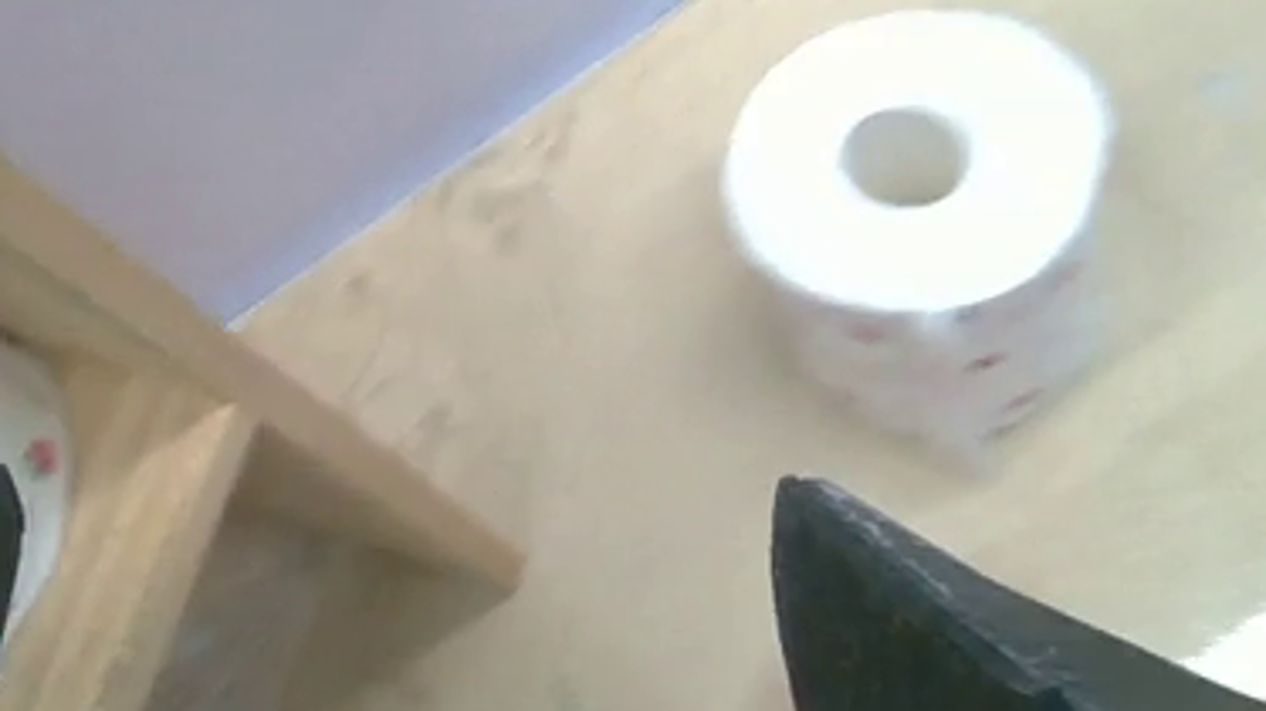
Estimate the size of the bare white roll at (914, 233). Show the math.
Real span ≈ 14.5 cm
Endpoints: (907, 436), (922, 13)
Apparent span = √((922 − 907)² + (436 − 13)²) = 423 px
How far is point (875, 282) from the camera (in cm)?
38.8
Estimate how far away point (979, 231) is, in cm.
38.2
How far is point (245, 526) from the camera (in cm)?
56.8
